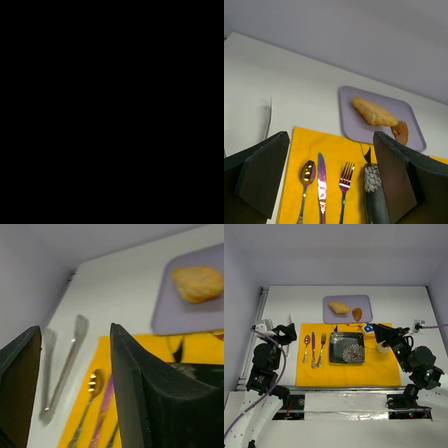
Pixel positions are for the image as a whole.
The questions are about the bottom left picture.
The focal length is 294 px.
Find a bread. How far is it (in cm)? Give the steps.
Position in the image: (198, 283)
Opposite edges: (177, 289), (220, 273)
Size in pixels = √((220 − 177)² + (289 − 273)²) = 46 px
True size ≈ 8.2 cm
Depth = focal length × true size ÷ size in pixels = 294 × 8.2 ÷ 46 = 52.4 cm
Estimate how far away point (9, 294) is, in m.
0.910
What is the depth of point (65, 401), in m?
0.635
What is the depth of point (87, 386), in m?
0.620
